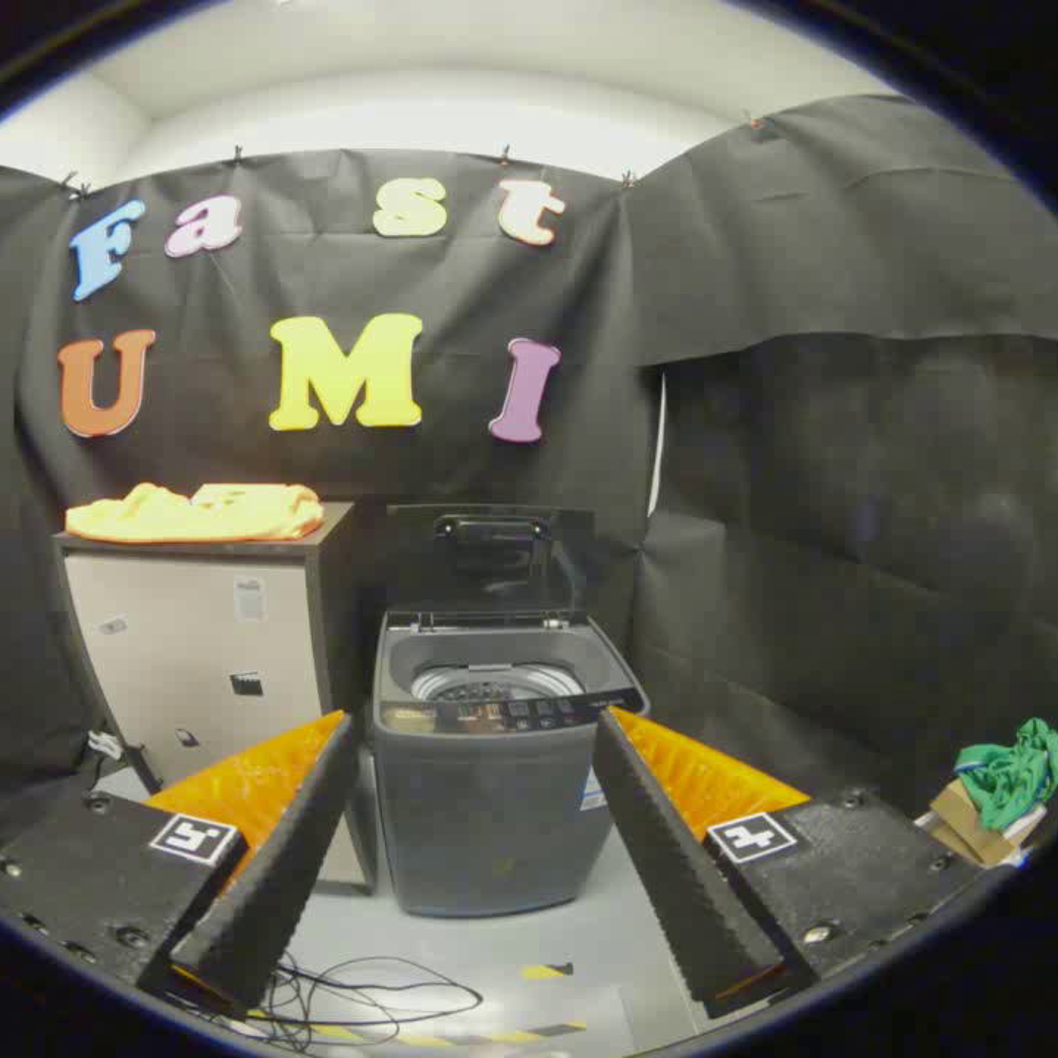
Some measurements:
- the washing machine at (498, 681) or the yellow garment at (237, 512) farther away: The washing machine
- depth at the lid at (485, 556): 79.8 cm
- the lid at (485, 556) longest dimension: 34.4 cm
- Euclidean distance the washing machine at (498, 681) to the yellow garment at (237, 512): 51.5 cm
